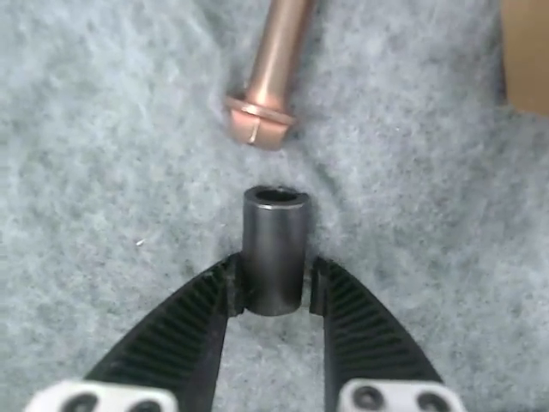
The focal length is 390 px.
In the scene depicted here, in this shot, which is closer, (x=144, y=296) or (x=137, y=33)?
(x=137, y=33)

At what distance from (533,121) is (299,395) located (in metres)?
0.12

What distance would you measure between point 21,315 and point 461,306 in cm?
14.3

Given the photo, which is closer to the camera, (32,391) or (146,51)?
(146,51)

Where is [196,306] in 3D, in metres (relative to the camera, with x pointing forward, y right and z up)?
(0.101, -0.022, -0.026)

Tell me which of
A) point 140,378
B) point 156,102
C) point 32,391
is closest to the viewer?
point 140,378

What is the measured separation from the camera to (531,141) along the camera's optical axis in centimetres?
11.5

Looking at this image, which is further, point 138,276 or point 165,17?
point 138,276

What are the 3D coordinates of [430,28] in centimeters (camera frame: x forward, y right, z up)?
(10.2, 3.9, 4.7)

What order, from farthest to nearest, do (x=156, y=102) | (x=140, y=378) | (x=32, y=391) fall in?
(x=32, y=391)
(x=156, y=102)
(x=140, y=378)

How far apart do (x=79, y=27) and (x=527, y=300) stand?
160mm

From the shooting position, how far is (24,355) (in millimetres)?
126

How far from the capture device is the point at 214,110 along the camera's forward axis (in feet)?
0.34

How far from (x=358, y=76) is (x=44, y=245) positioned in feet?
0.33

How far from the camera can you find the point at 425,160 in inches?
4.51

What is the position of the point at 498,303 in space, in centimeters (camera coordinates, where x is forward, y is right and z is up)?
(13.4, 7.5, -3.3)

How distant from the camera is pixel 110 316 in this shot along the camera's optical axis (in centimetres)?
12.3

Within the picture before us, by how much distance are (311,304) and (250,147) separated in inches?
1.93

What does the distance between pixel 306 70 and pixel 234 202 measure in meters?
0.04

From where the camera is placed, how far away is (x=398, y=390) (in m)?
0.07

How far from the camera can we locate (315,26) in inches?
3.93

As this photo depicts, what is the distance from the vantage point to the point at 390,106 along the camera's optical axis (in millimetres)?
108

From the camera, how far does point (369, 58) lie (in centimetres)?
10.4
